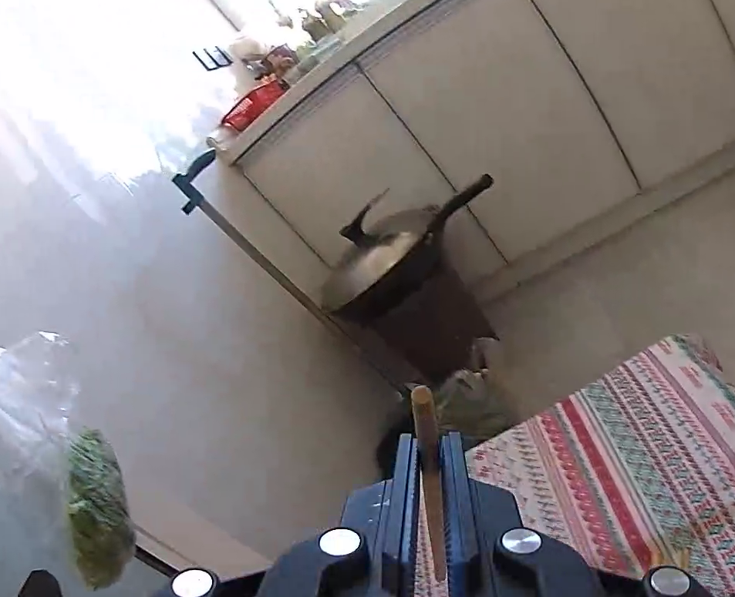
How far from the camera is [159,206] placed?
34.74 inches

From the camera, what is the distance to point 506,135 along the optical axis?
40.02 inches

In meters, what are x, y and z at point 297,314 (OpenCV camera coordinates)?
(-0.161, 0.036, 1.084)

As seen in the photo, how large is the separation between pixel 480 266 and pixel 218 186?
0.693 metres

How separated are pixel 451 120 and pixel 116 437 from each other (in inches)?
36.00

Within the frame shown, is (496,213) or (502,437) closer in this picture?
(502,437)

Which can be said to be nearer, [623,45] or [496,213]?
[623,45]

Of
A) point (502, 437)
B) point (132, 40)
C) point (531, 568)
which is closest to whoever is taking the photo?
point (531, 568)

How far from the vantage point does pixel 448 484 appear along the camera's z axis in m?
0.096

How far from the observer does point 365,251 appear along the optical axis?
3.208ft

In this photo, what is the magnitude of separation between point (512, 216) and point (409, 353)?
0.424 meters

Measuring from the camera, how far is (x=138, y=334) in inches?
27.92

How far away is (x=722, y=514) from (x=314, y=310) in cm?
77.2

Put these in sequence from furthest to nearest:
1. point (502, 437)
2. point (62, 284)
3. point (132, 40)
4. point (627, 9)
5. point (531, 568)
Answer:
point (132, 40), point (627, 9), point (62, 284), point (502, 437), point (531, 568)

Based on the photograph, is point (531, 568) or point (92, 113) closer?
point (531, 568)

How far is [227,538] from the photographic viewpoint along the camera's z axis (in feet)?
1.717

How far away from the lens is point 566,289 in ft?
3.660

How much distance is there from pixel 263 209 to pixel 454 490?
1.158 metres

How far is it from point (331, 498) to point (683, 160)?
1.135 m

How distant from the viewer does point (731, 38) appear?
74.3 cm

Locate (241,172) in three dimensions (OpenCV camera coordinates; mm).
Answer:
(-328, -324, 1171)

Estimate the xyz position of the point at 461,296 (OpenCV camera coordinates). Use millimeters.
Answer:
(208, -6, 1044)

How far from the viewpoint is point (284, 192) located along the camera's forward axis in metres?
1.183
